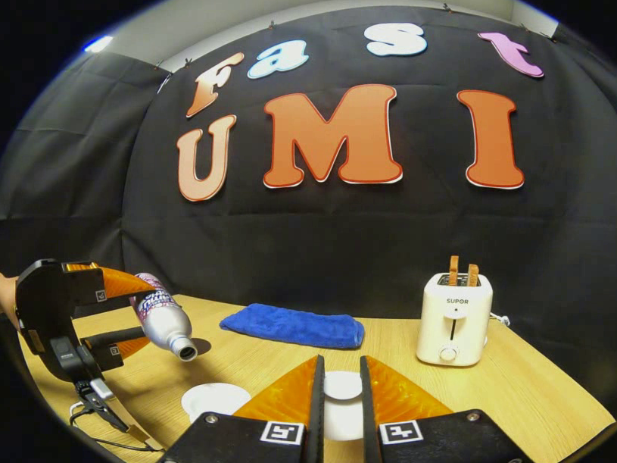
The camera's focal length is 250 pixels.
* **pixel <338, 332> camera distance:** 49.0 cm
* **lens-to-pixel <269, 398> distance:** 8.8 cm
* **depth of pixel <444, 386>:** 25.0 cm
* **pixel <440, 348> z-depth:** 30.7 cm
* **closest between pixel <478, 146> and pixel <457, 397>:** pixel <457, 397>
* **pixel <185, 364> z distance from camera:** 36.5 cm
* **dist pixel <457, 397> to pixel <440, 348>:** 10.6 cm
